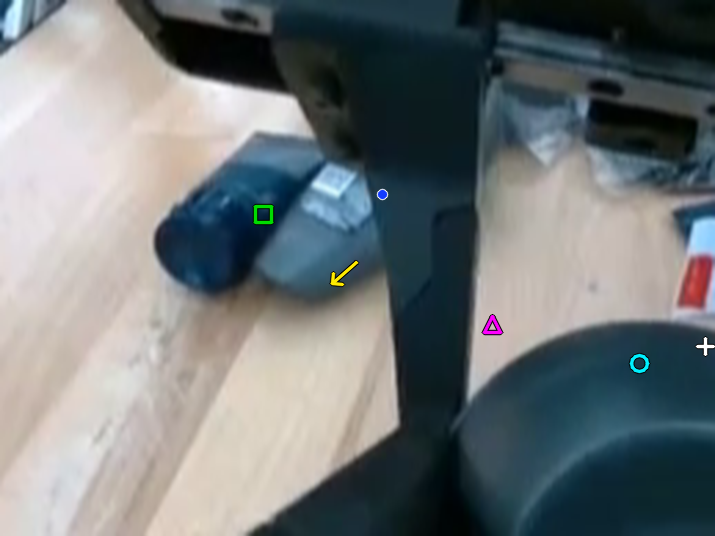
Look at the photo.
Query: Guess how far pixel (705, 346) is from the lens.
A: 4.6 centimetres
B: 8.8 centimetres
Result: B: 8.8 centimetres
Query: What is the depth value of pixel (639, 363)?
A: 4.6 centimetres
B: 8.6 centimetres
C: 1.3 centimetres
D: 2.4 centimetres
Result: B: 8.6 centimetres
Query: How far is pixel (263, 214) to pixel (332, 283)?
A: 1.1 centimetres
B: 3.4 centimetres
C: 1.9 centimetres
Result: B: 3.4 centimetres
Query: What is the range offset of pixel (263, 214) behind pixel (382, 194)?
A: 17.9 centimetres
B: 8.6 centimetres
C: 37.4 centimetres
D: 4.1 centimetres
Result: A: 17.9 centimetres
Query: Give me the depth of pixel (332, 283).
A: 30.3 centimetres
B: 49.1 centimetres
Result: A: 30.3 centimetres
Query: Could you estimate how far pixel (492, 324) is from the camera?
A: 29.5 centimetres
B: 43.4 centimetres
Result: A: 29.5 centimetres
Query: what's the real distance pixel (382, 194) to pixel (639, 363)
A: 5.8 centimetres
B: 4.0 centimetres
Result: A: 5.8 centimetres
